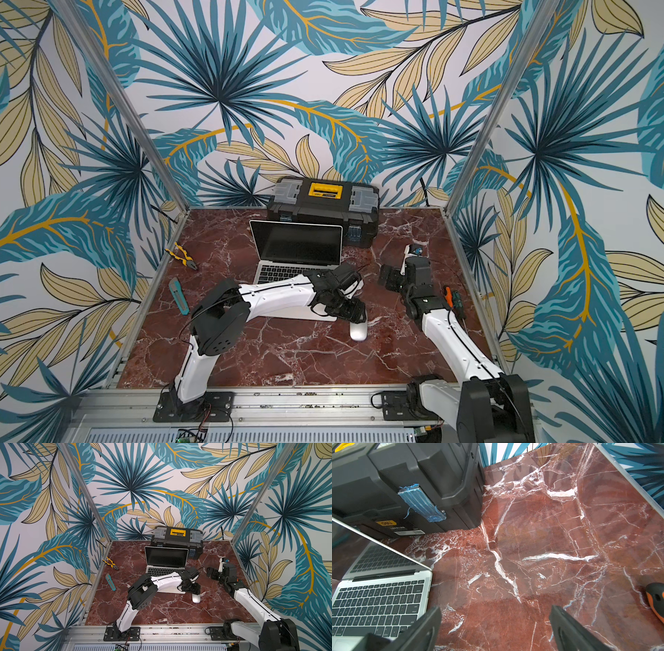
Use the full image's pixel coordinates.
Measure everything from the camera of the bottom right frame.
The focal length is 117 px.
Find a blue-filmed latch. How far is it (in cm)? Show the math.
Position in the image: (422, 504)
Endpoints: (415, 483), (426, 519)
Span in the image = sqrt((426 - 415)^2 + (519 - 483)^2) = 38 px
Real span: about 6.8 cm
Distance from the camera = focal length * real span / span in the image = 117 * 6.8 / 38 = 20.9 cm
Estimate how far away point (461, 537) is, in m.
0.299
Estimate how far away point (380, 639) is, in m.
0.121
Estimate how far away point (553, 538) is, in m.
0.239
